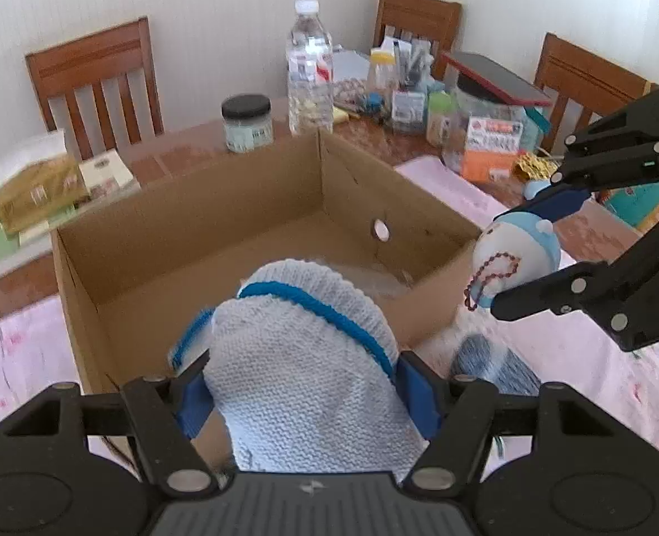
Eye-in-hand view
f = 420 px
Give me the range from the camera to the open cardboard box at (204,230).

approximately 40.4 centimetres

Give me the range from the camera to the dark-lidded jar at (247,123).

approximately 54.2 centimetres

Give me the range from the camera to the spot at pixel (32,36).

approximately 81.8 centimetres

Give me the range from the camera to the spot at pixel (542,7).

approximately 91.1 centimetres

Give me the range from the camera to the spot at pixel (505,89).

approximately 41.7 centimetres

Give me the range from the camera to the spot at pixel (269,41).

approximately 127.9 centimetres

